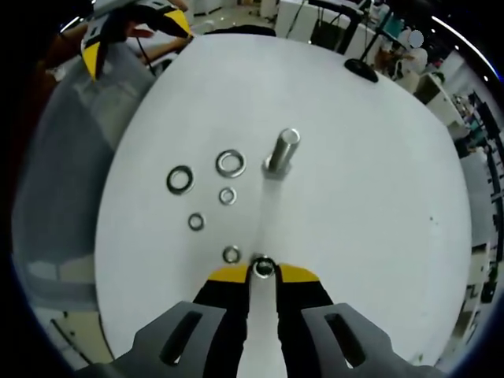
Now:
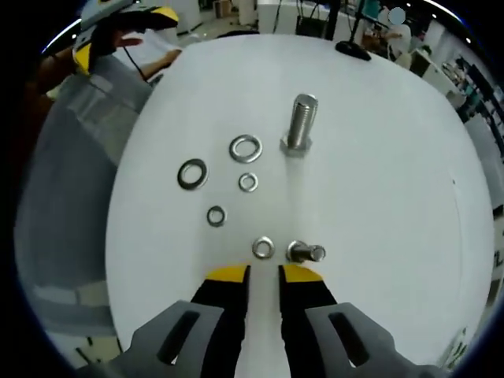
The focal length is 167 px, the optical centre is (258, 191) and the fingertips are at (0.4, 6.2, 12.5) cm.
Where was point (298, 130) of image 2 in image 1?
[280, 158]
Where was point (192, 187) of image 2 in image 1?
[179, 192]
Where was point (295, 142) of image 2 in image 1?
[276, 167]
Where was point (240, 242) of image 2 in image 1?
[213, 247]
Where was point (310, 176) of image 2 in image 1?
[285, 199]
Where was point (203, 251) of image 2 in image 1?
[183, 250]
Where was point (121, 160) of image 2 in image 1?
[117, 151]
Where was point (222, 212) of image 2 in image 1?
[201, 219]
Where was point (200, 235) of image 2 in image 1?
[181, 236]
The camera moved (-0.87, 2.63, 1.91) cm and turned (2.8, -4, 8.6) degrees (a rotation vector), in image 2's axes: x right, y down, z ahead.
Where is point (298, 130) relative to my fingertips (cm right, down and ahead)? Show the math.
In image 1: (280, 158)
Lens distortion: too large to triangulate
Estimated depth ≈ 13.7 cm
Right of the camera ≈ 3.6 cm
Down from the camera ≈ -5.4 cm
From the fingertips = (right, down, depth) - fingertips = (3.6, -5.4, 13.7) - (0.4, 6.2, 12.5) = (3.2, -11.6, 1.2) cm
If I closed now, would that point be between the fingertips? no
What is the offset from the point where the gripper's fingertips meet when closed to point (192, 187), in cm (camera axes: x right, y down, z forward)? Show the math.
In image 1: (179, 192)
Lens distortion: small
Without the rotation = (179, 192) rotated by (-2.8, 4, -8.6) degrees = (194, 211)
Parallax in y = 211 - 187 = 24 px
Pixels from centre = 211 - 191 = 20 px
Depth = (focal length · move down - pixels from centre · move ahead) / parallax = (167 · 2.63 - 20 · 1.91) / 24 = (439.21 - 38.2) / 24 = 401.01 / 24 = 16.7 cm
Right of the camera ≈ -6.9 cm
Down from the camera ≈ -0.5 cm
From the fingertips = (right, down, depth) - fingertips = (-6.9, -0.5, 16.7) - (0.4, 6.2, 12.5) = (-7.3, -6.7, 4.2) cm
If I closed now, would that point be between the fingertips? no
